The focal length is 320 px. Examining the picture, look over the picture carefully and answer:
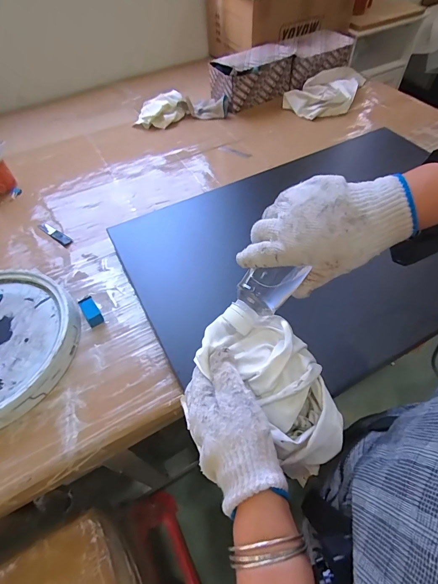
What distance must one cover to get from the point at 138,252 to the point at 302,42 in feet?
3.604

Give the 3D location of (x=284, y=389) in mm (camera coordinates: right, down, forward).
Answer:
(58, 87, 284)

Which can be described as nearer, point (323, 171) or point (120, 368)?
point (120, 368)

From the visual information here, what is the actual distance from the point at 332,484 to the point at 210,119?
3.468ft

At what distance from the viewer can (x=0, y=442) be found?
46.5 centimetres

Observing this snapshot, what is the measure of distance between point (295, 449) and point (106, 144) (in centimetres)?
107.2

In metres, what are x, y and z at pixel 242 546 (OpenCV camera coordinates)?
(0.016, 0.180, 0.226)

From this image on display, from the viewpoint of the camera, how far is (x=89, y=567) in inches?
19.70

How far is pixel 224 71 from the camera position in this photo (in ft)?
3.307

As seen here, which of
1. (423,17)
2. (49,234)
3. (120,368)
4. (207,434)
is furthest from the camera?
(423,17)

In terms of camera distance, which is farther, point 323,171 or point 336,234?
point 323,171

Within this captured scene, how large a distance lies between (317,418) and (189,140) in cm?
100.3

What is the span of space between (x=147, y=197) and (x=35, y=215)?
0.903 feet

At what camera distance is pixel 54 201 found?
2.683 ft

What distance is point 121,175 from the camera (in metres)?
0.870

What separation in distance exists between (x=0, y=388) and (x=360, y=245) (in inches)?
21.24

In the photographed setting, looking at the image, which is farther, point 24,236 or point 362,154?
point 362,154

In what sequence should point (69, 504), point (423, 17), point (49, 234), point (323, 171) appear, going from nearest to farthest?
point (49, 234) < point (323, 171) < point (69, 504) < point (423, 17)

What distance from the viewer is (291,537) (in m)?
0.229

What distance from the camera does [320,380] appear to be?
12.15 inches

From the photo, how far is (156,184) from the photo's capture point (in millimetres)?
836

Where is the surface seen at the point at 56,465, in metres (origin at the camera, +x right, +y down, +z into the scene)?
(-0.227, 0.242, 0.447)

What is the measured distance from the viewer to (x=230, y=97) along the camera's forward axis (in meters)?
1.046
